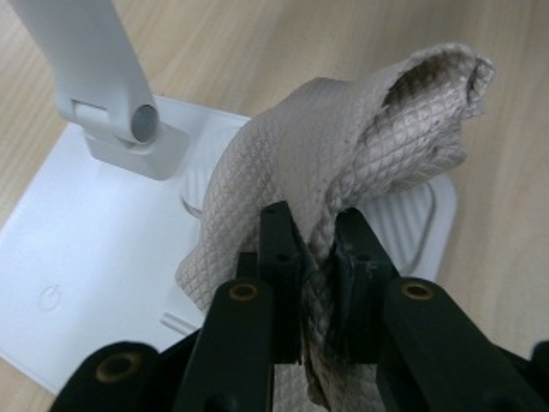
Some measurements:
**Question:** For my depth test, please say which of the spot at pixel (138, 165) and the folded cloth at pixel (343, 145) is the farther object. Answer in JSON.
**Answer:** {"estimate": "spot at pixel (138, 165)"}

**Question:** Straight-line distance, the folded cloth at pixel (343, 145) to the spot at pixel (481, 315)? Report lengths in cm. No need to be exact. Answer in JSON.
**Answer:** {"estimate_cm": 8}

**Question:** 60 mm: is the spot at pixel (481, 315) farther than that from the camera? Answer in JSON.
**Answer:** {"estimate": true}

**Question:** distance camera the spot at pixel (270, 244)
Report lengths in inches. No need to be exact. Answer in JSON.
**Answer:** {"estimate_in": 3}

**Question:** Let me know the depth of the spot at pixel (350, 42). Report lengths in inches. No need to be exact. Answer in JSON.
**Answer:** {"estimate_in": 7}

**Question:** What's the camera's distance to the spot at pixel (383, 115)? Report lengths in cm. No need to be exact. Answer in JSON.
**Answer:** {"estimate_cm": 9}

